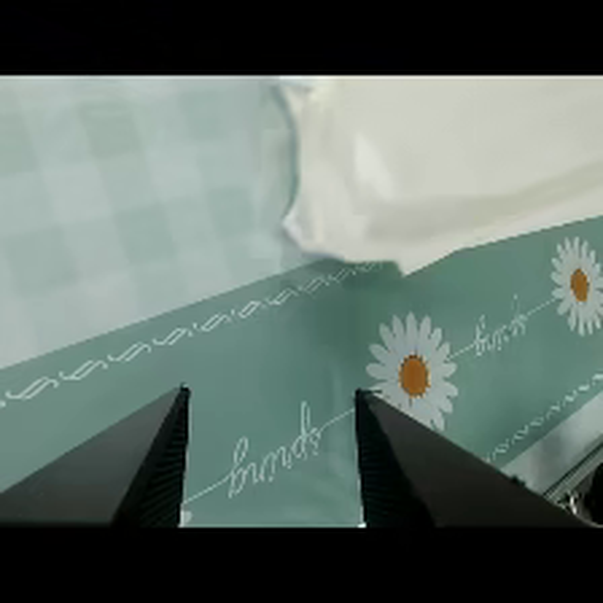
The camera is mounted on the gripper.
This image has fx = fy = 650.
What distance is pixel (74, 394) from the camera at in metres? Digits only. 0.427
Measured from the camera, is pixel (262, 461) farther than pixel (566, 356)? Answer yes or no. No.
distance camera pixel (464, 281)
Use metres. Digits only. 0.666
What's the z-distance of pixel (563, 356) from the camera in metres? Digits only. 0.751
